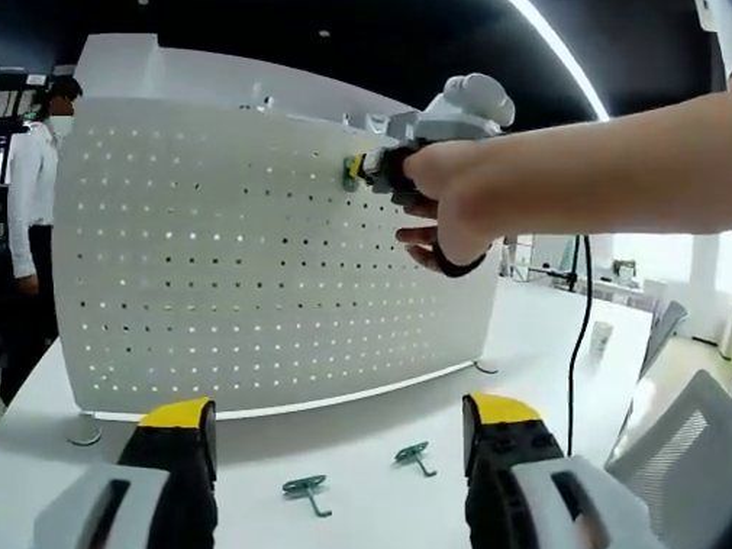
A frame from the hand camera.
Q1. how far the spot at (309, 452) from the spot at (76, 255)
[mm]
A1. 335 millimetres

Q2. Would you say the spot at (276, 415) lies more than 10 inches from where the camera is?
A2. yes

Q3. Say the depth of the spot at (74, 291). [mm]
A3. 209 millimetres

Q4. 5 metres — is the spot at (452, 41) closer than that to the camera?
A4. yes

